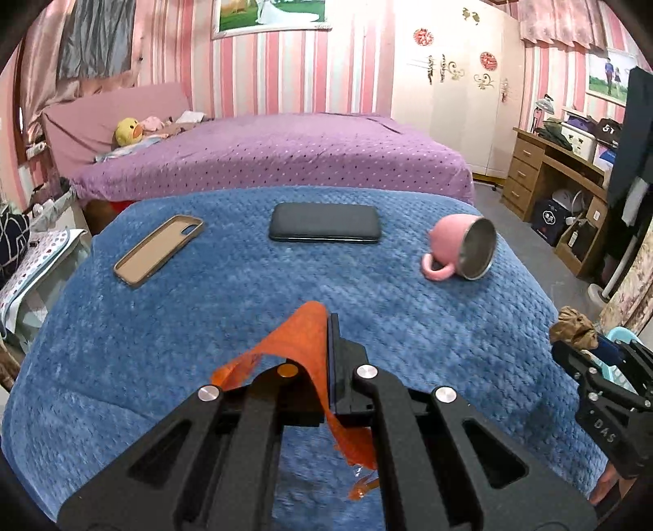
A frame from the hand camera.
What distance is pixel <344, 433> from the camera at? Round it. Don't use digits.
Seven centimetres
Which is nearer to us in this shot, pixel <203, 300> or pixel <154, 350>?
Pixel <154, 350>
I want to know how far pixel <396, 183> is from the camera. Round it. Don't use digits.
Ninety-six centimetres
